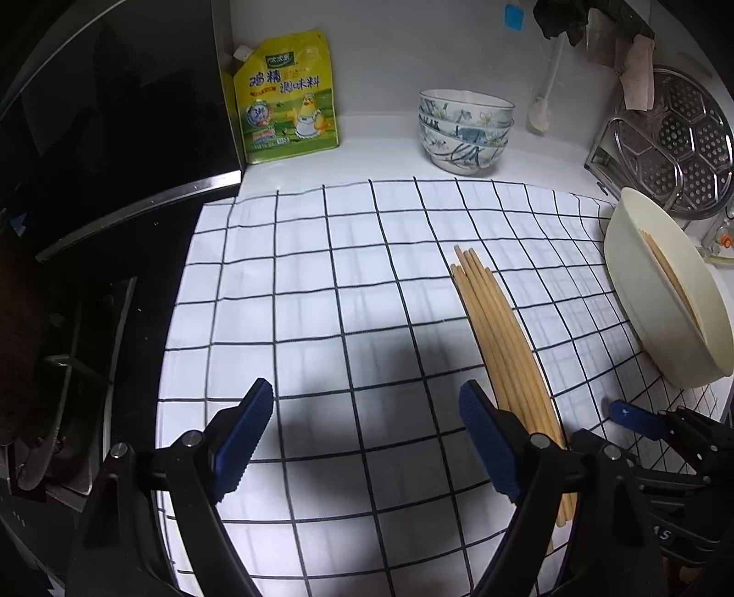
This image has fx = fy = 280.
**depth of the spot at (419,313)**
About 0.201 m

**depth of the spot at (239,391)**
About 0.159 m

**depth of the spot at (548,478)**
About 0.053 m

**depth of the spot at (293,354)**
About 0.179 m

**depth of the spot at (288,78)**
About 0.254 m

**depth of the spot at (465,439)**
About 0.154 m

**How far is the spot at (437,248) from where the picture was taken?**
About 0.237 m

